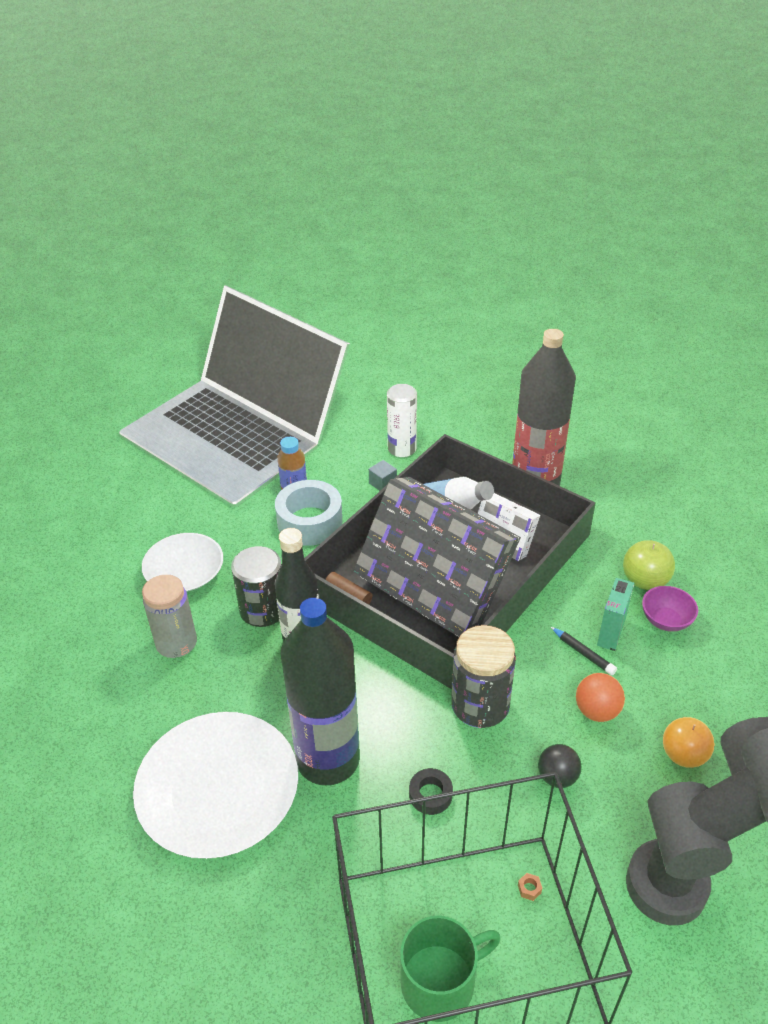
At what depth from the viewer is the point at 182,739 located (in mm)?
1323

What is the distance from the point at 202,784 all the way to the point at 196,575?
38.5 centimetres

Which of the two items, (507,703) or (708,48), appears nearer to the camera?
(507,703)

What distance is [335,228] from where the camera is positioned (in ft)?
7.951

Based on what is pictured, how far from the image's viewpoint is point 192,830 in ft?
4.054

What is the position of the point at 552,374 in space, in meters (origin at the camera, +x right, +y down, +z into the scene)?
(0.266, -0.217, 1.519)

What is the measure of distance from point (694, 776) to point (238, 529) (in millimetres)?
820

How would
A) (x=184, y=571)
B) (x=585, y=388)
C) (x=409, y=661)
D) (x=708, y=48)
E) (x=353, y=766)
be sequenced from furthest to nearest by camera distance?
(x=708, y=48), (x=585, y=388), (x=184, y=571), (x=409, y=661), (x=353, y=766)

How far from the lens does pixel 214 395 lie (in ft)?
6.233

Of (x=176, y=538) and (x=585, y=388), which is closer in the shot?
(x=176, y=538)

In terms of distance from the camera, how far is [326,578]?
1.518m

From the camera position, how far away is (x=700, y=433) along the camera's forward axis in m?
1.811

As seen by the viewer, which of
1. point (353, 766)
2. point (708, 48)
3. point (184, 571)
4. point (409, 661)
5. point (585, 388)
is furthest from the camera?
point (708, 48)

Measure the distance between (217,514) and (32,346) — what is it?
2.304 ft

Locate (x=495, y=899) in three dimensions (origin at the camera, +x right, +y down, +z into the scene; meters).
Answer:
(0.136, 0.471, 1.170)

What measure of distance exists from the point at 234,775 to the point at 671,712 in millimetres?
615

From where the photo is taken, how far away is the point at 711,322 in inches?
82.09

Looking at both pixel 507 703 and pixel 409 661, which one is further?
pixel 409 661

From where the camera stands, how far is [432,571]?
1.430 m

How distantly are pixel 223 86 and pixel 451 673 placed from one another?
2.482 meters

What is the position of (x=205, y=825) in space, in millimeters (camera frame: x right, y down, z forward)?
(-230, 405, 1242)

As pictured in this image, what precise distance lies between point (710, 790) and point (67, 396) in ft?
4.679

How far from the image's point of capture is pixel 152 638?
147.3 cm
